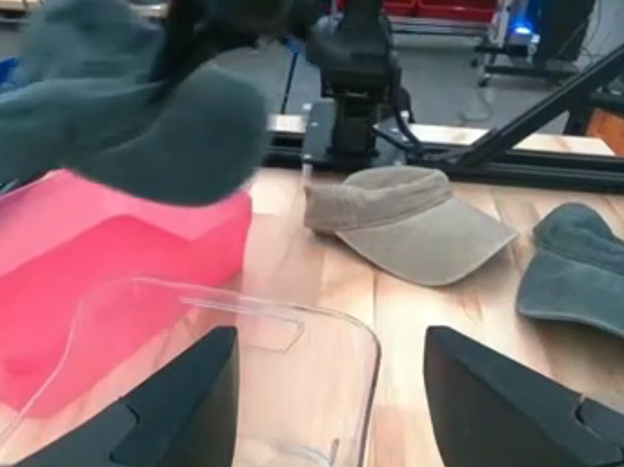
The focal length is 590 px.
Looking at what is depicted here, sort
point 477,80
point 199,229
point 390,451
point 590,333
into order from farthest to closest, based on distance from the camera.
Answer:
1. point 477,80
2. point 199,229
3. point 590,333
4. point 390,451

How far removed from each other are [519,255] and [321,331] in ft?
1.074

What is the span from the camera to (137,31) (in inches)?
13.93

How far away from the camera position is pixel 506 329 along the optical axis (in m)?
0.496

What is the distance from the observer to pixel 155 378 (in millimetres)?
82

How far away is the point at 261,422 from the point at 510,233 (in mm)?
305

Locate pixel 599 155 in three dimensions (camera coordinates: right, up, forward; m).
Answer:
(0.364, 0.099, 0.770)

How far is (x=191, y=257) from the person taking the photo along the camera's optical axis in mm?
483

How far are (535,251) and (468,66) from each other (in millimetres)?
3861

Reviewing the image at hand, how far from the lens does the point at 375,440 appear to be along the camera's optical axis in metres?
0.389

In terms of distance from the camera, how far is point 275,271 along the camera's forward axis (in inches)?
21.60

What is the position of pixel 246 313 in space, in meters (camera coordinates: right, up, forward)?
(-0.040, -0.049, 0.356)

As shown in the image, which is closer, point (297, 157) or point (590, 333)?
point (590, 333)

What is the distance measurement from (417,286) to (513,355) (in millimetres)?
107

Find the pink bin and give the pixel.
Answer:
[40,286]

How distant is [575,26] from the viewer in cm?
371.9

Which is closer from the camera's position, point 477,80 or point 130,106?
point 130,106

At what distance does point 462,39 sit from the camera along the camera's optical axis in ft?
15.573
